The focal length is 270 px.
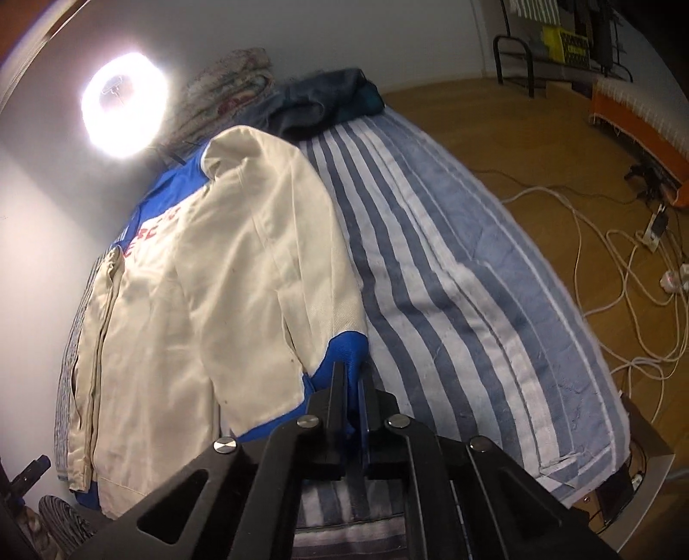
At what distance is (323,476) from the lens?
67 millimetres

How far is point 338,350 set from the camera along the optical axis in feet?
0.49

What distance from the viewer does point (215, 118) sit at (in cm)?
93.7

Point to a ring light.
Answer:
(122,106)

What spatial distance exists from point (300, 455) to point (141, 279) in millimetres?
378

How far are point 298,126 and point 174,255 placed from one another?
0.887ft

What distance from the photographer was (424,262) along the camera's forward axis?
7.28 inches

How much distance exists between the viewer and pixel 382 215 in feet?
0.72

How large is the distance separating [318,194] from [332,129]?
7.96 inches

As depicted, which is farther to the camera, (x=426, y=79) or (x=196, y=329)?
(x=426, y=79)

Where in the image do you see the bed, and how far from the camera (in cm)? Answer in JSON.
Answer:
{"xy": [451, 276], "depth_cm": 17.1}

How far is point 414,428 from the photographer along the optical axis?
7.4 centimetres

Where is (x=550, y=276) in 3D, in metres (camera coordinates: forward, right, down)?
(0.145, 0.141, -0.013)

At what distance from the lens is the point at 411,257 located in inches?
7.50

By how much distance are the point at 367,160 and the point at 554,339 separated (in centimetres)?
25.1

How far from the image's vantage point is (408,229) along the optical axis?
20.5cm

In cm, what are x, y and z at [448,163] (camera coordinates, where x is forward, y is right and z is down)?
(22.9, 10.2, -13.3)
